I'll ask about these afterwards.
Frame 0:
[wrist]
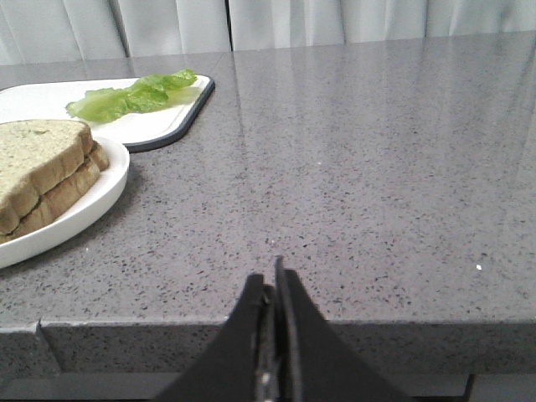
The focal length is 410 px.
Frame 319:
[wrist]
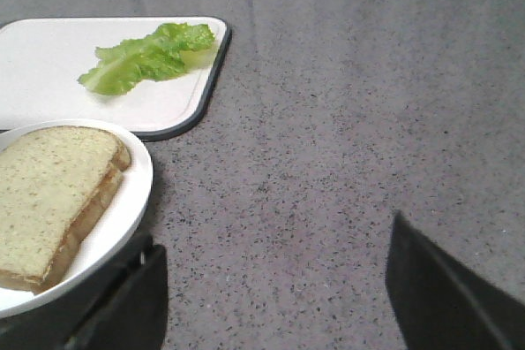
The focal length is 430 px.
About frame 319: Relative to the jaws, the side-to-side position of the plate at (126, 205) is 4.2 in to the left.
